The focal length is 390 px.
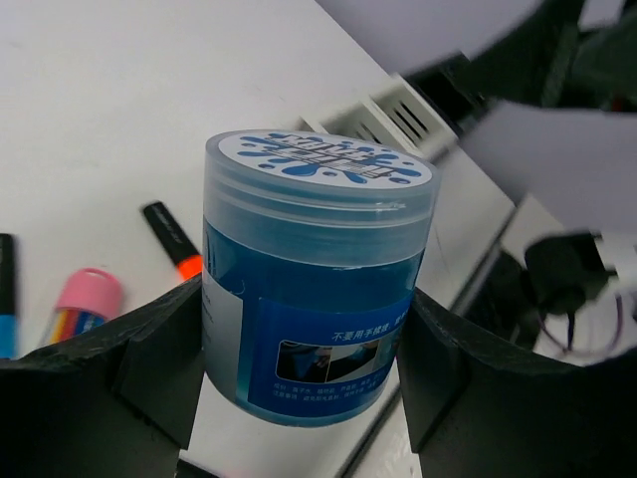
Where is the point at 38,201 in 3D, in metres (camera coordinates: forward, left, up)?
(0.349, 0.253, 0.037)

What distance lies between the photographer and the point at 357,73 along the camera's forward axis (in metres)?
0.687

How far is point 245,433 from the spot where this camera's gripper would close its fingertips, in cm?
24.1

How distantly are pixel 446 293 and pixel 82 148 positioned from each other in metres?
0.458

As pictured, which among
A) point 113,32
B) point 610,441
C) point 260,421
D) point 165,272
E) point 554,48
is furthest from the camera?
point 113,32

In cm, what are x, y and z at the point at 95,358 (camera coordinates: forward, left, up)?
(7.2, 4.2, -2.2)

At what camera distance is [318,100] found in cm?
60.0

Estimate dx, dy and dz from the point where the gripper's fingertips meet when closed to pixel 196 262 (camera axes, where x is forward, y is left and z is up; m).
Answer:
(0.221, 0.109, -0.002)

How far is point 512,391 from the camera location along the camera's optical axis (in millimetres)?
60

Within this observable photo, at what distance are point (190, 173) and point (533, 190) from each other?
2.015 ft

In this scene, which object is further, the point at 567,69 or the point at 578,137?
the point at 578,137

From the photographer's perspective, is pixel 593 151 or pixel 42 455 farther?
pixel 593 151

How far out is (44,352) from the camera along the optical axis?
75 mm

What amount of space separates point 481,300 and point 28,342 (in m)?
0.502

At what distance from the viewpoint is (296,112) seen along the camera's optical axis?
56.3 cm

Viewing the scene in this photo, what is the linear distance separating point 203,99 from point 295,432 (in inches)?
15.88

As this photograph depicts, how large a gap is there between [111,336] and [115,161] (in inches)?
14.54

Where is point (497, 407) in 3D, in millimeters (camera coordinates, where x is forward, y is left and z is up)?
(65, -30, -28)

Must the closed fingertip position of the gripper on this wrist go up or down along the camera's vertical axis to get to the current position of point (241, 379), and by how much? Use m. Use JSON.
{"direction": "down", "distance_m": 0.019}

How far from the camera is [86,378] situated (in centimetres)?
7.0

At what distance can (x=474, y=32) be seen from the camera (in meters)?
0.650

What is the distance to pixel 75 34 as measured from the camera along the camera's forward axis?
0.457 meters

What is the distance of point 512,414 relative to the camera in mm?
60

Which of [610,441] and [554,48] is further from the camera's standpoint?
[554,48]

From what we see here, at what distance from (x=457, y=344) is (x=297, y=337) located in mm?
36

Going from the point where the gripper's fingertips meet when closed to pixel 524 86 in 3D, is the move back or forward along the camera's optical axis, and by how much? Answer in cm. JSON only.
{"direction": "forward", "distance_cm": 9.7}

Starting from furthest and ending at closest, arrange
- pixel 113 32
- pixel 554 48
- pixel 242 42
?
pixel 242 42, pixel 113 32, pixel 554 48
